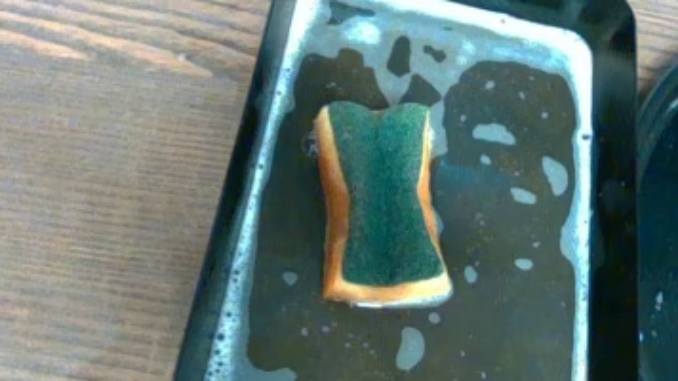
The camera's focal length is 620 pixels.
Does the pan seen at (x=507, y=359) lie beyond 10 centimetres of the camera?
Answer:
yep
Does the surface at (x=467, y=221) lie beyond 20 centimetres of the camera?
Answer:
yep
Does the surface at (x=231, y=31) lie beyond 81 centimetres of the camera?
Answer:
nope
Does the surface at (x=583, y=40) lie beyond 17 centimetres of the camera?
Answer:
yep
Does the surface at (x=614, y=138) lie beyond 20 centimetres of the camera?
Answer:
yep
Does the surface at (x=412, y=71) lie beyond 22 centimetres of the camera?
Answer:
yep
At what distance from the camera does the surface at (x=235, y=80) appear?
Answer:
32.8 centimetres
